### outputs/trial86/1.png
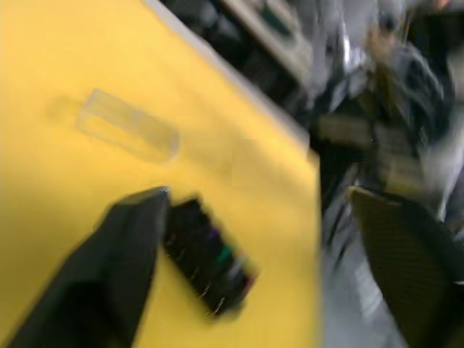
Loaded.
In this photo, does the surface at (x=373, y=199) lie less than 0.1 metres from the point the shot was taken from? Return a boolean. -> true
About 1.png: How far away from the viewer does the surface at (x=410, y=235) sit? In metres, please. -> around 0.068 metres
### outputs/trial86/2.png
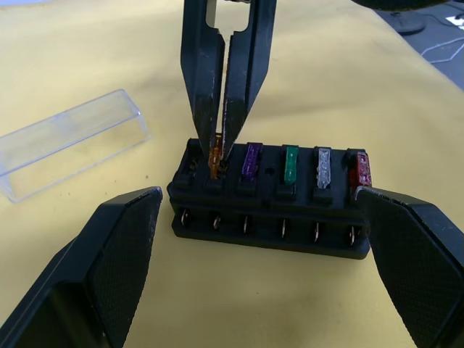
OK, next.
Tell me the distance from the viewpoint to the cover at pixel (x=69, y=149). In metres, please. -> around 0.195 metres
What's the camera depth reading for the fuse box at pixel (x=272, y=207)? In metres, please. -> around 0.133 metres
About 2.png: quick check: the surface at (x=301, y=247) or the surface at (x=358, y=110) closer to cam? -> the surface at (x=301, y=247)
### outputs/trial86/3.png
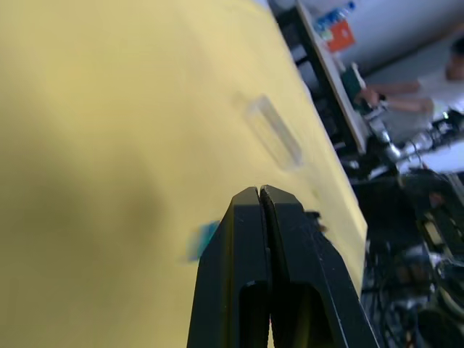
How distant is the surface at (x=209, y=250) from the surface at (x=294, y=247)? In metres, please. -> around 0.020 metres
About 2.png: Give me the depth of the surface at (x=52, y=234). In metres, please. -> around 0.156 metres
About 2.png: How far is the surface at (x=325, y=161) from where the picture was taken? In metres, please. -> around 0.138 metres
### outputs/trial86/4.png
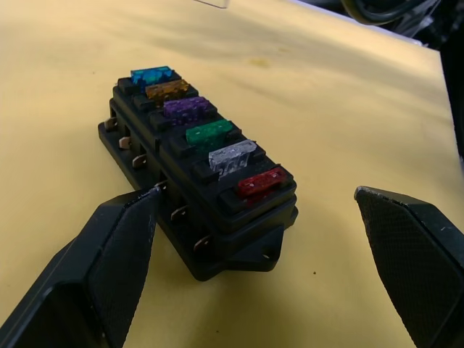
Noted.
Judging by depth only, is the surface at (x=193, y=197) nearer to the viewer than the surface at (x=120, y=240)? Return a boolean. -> false
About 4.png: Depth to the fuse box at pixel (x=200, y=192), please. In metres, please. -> around 0.100 metres
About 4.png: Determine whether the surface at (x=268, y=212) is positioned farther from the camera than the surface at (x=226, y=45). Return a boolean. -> false
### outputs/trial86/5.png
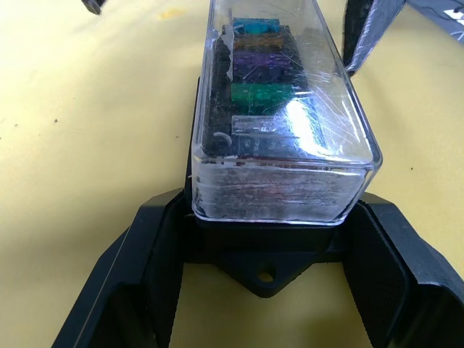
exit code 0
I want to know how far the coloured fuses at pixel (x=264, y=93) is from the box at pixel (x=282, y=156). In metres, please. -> around 0.024 metres
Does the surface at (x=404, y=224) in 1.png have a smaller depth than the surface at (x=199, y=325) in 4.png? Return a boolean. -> true
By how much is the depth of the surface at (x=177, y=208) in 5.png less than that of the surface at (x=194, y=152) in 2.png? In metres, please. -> 0.074 metres
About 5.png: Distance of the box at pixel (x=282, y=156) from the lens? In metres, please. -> around 0.062 metres
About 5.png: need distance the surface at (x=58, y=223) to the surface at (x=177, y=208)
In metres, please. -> around 0.056 metres
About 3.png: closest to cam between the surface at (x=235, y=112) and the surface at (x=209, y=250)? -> the surface at (x=209, y=250)
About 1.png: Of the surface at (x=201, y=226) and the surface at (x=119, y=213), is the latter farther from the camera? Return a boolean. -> false
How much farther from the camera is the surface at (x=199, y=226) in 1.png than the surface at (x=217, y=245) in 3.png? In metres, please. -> 0.163 metres
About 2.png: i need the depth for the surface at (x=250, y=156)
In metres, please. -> around 0.142 metres
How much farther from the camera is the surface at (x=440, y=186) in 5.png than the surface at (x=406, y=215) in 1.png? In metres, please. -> 0.037 metres
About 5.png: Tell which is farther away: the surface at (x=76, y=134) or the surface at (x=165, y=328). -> the surface at (x=76, y=134)
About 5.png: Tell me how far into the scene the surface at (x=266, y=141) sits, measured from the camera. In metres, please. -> around 0.065 metres
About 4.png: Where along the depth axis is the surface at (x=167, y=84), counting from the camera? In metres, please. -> around 0.140 metres
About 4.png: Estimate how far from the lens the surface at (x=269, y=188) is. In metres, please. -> around 0.107 metres
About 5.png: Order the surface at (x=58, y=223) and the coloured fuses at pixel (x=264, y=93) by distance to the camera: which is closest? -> the coloured fuses at pixel (x=264, y=93)
